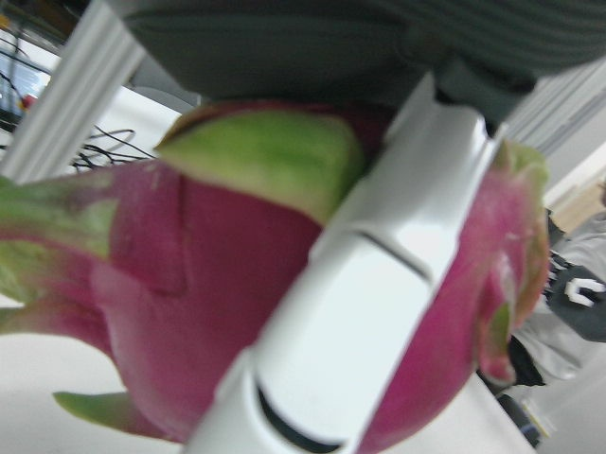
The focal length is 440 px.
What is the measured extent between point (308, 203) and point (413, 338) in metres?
0.058

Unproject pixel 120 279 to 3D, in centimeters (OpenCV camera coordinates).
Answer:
(-4.8, 1.4, 11.5)

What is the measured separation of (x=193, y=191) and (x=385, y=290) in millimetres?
55

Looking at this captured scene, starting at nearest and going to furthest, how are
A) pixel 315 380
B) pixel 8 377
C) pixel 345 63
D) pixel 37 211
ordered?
pixel 315 380 < pixel 345 63 < pixel 37 211 < pixel 8 377

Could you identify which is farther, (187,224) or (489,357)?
(489,357)

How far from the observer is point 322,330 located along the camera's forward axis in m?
0.069

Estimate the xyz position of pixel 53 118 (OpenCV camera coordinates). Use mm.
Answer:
(-281, -119, 490)

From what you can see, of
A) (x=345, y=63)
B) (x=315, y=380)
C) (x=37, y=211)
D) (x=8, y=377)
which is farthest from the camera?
(x=8, y=377)

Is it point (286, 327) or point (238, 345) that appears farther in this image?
point (238, 345)

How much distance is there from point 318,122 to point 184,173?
0.033m

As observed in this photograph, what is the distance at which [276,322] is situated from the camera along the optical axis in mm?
74

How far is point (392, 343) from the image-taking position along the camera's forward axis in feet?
0.236

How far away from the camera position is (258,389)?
0.069 metres

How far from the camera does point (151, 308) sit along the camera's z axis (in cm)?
12.7

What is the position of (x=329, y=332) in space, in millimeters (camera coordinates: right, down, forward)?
(4, 17, 69)

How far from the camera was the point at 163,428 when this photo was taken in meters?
0.133

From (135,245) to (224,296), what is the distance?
0.026 meters

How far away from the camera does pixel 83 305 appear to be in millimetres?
129

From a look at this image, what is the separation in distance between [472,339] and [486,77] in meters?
0.079

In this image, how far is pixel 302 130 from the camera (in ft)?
0.295

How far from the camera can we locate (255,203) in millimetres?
99

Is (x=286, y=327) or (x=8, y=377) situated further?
(x=8, y=377)

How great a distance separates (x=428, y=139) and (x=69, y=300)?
0.380 ft
